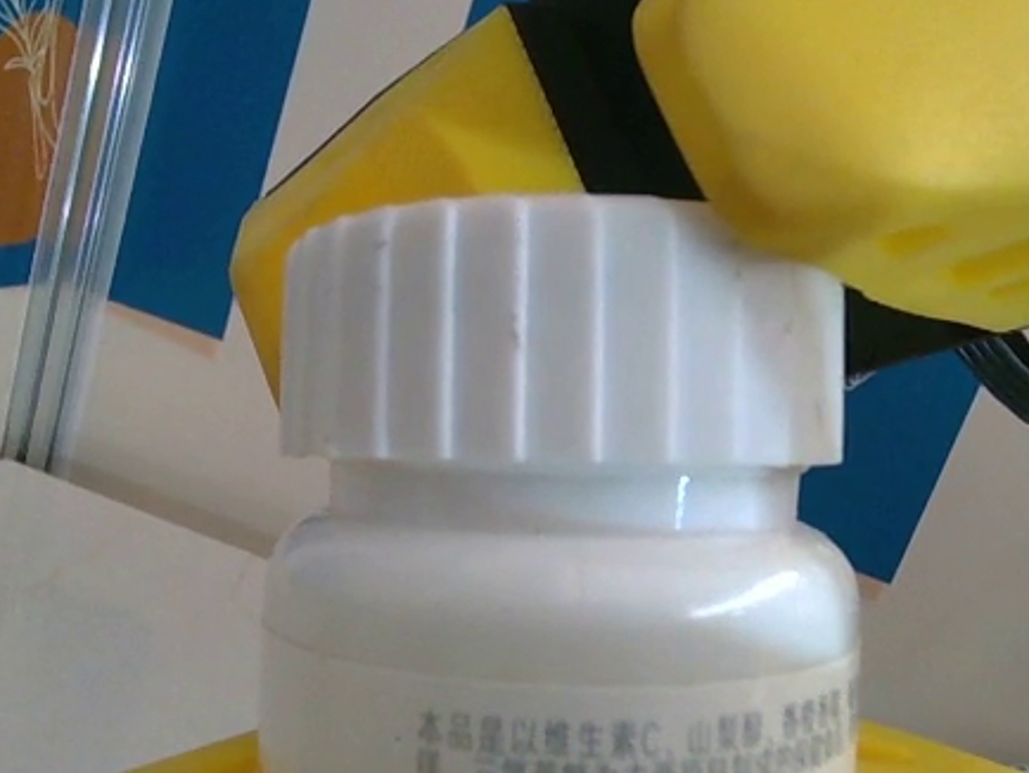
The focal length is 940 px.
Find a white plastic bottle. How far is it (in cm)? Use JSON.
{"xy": [558, 693], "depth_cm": 4.9}
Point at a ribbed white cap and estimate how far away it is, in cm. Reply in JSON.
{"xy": [532, 333], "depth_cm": 5.1}
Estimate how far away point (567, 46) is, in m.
0.123
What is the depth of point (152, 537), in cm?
65.1
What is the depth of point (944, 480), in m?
0.649
